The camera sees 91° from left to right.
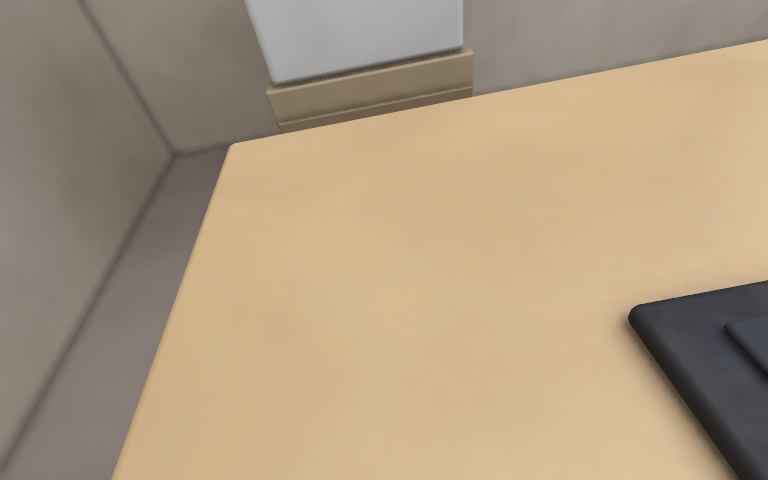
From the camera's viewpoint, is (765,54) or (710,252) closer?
(710,252)

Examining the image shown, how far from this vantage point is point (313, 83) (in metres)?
1.066

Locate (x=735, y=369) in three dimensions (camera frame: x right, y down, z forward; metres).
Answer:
(0.206, 0.076, 0.222)

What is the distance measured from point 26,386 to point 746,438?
5.119ft

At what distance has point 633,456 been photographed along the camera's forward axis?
216mm

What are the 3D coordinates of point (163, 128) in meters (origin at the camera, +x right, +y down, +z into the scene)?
(-1.191, -0.602, 2.050)

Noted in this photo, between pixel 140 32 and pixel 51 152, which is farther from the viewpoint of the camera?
pixel 140 32

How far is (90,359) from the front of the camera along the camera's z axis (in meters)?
1.210

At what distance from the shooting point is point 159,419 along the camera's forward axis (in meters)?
0.273

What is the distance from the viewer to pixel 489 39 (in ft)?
6.376

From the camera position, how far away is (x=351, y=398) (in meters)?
0.264

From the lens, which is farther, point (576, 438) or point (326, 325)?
point (326, 325)

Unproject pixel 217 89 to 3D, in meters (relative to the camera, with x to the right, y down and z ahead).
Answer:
(-0.855, -0.773, 1.948)

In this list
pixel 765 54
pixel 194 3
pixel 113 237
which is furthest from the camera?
pixel 194 3

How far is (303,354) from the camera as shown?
0.967 feet

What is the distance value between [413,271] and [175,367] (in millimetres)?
210

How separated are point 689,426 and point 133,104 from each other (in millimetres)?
2317

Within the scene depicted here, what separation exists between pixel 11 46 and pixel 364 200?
5.251 feet

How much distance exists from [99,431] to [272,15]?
119.2cm

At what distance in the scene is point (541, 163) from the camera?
426 millimetres

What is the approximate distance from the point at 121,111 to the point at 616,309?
215.0 cm

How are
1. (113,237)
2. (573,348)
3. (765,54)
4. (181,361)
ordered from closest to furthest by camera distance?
(573,348), (181,361), (765,54), (113,237)

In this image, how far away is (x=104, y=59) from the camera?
1.726 m
